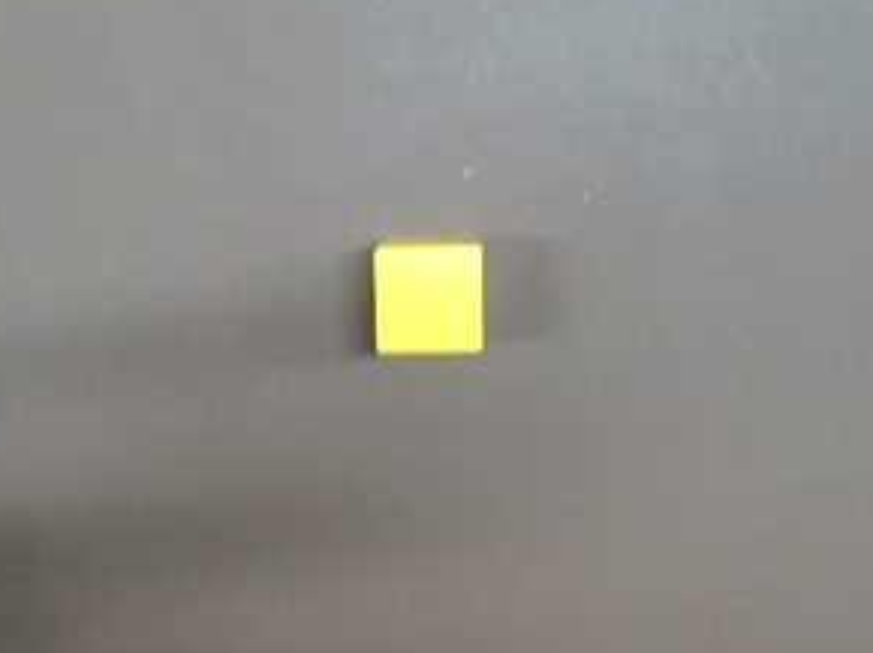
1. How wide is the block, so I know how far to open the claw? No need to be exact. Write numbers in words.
Six centimetres
